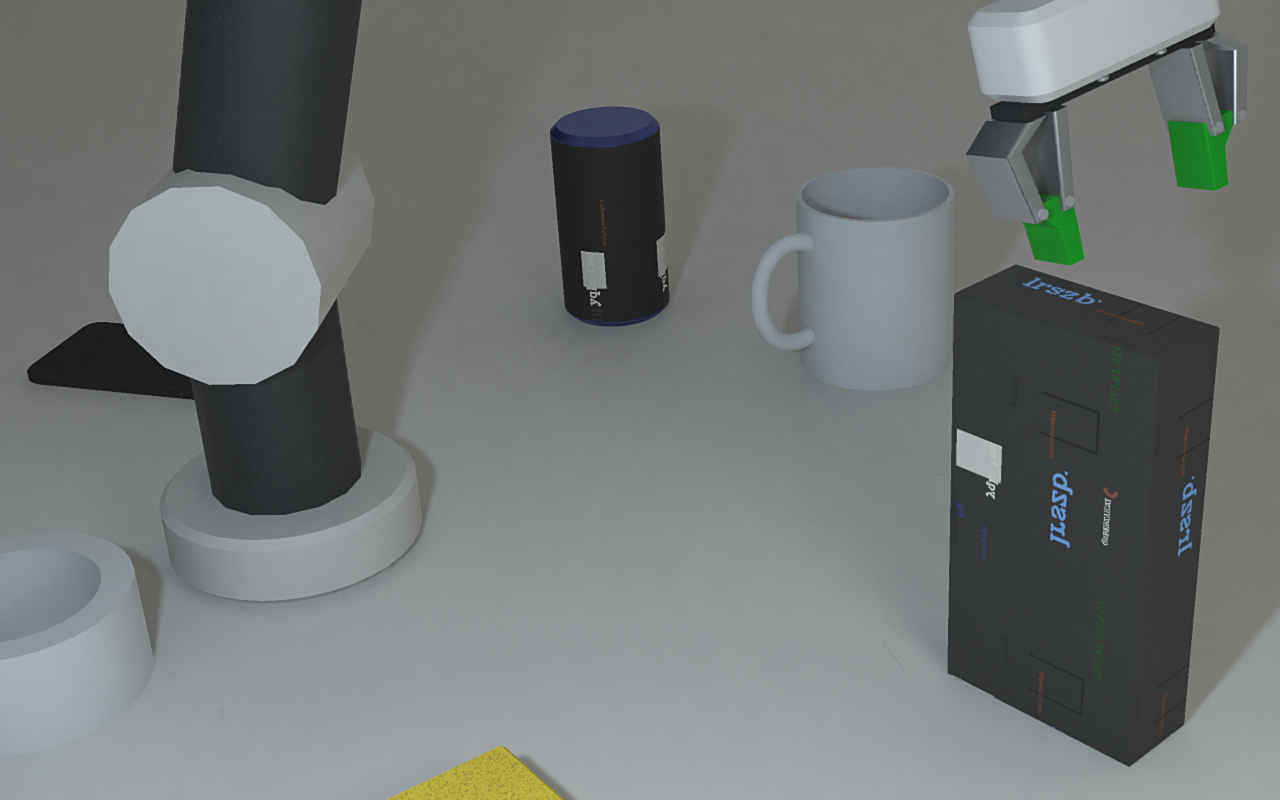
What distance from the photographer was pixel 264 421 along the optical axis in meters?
0.85

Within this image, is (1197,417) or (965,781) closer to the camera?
(1197,417)

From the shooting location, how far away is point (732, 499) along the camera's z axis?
0.93 metres

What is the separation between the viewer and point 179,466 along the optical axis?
3.268 ft

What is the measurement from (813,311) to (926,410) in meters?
0.09

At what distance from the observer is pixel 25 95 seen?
1.66 metres

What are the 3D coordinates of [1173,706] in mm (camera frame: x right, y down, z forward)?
(213, 122, 730)

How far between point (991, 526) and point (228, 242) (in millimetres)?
345

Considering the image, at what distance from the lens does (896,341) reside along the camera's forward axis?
39.90 inches

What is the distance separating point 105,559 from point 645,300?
1.342 ft

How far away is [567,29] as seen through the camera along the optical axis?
174.5cm

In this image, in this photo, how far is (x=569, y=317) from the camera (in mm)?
1142

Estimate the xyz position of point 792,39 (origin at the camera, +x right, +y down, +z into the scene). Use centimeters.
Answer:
(13.9, -32.9, 166.8)

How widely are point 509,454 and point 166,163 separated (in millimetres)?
606

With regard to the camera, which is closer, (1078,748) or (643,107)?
(1078,748)

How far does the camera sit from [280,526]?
861 millimetres

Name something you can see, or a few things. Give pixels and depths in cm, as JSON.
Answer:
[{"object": "box", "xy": [1077, 505], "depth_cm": 69.3}]

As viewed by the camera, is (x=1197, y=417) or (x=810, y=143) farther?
(x=810, y=143)
